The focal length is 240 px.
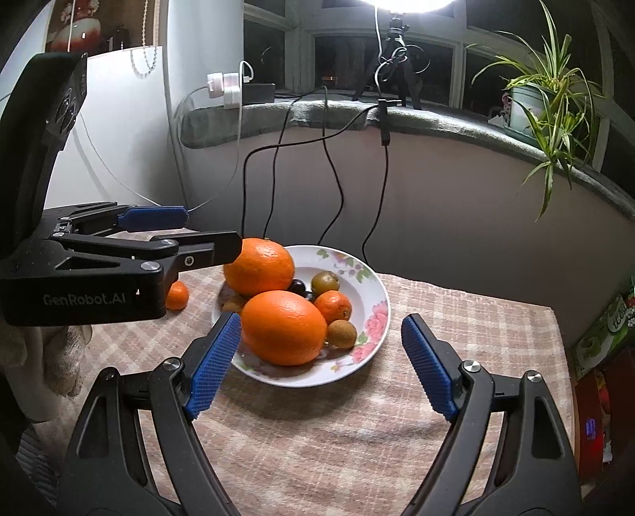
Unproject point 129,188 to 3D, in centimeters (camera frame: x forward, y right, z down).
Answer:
(40.0, -41.5, -13.5)

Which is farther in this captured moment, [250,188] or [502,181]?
[250,188]

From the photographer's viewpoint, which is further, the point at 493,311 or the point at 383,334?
the point at 493,311

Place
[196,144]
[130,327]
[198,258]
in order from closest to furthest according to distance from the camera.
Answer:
[198,258] → [130,327] → [196,144]

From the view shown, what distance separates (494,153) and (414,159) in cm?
13.2

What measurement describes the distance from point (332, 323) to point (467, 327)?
6.49 inches

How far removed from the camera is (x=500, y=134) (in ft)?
0.866

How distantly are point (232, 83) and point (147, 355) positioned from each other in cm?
45.5

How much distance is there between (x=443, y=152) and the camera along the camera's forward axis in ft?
1.011

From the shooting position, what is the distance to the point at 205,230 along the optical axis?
1.999 feet

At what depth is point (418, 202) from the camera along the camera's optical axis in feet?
1.214

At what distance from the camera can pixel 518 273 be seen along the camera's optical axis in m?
0.357

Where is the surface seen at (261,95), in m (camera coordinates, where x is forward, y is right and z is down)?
(0.373, -0.106, -0.285)

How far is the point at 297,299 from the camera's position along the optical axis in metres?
0.197

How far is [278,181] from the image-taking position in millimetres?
444

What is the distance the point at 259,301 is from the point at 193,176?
1.537ft

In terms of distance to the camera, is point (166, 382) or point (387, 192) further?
point (387, 192)

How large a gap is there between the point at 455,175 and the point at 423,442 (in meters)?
0.350

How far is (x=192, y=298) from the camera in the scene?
0.898ft

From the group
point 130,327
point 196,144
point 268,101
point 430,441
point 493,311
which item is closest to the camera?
point 430,441

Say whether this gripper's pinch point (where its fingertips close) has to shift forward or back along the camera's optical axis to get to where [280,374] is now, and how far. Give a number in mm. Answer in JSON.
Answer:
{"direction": "forward", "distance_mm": 52}

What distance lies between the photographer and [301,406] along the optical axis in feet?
0.592

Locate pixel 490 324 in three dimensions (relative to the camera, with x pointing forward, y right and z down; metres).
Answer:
(0.236, 0.209, 0.090)

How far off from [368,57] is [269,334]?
3.889 ft

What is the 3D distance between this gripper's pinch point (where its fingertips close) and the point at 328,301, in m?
0.096

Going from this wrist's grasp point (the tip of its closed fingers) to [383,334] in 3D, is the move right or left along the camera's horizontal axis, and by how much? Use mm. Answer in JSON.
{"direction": "right", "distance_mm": 55}

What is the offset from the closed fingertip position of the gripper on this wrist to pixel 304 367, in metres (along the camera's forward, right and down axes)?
(0.064, -0.014, 0.064)
